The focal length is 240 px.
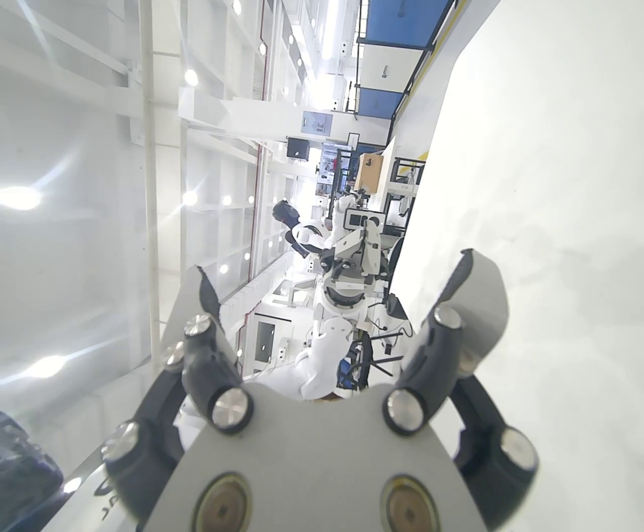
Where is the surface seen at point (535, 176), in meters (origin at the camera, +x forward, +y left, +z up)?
(0.234, -0.215, 0.079)

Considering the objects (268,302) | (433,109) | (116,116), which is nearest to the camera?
(433,109)

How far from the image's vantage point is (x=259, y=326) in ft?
19.729

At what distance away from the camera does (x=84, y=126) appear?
2.615 meters

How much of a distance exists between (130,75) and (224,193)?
2185mm

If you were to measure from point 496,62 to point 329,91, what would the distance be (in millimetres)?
5969

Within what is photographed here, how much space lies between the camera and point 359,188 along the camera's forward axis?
1.788m

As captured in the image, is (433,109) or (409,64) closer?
(433,109)

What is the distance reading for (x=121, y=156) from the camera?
10.326 ft

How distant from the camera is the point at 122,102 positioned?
305.8cm

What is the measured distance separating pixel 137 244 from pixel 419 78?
16.512 feet

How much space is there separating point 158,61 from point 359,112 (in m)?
3.556

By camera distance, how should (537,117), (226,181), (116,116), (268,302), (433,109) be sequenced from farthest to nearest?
1. (268,302)
2. (226,181)
3. (116,116)
4. (433,109)
5. (537,117)

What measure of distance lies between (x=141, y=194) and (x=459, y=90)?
4493mm

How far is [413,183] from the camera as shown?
246.7 cm

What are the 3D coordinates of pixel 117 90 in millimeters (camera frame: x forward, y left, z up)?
(2970, 2773, 2162)

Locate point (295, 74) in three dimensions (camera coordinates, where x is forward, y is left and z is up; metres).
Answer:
(5.223, 0.706, 4.139)

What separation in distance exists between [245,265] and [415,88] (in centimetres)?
516.3

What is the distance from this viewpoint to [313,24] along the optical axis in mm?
4808

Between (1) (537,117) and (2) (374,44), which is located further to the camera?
(2) (374,44)

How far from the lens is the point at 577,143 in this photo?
19.5 cm

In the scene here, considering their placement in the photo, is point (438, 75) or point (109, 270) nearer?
point (438, 75)

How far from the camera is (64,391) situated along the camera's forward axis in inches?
109.33
